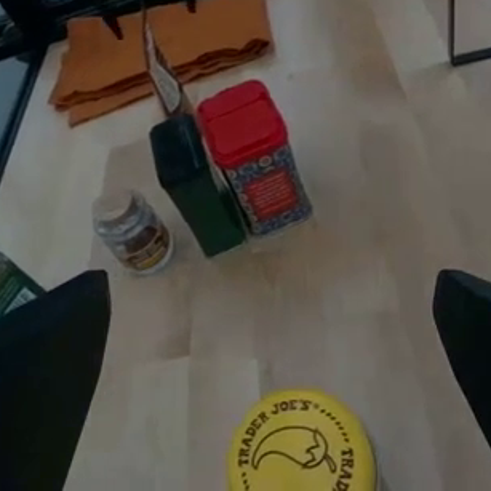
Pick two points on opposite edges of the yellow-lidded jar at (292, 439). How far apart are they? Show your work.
Physical size ≈ 4.6 cm
Edge pixels: (232, 439), (370, 439)
Apparent size = 370 − 232 = 138 px
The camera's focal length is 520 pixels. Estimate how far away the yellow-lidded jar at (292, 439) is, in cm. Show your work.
Depth = focal length × physical size ÷ apparent size = 520 × 4.6 ÷ 138 = 17.3 cm
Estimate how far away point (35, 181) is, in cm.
48.8
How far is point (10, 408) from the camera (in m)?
0.068
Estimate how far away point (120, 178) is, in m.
0.452
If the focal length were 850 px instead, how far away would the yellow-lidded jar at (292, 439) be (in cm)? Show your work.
Depth = focal length × physical size ÷ apparent size = 850 × 4.6 ÷ 138 = 28.3 cm
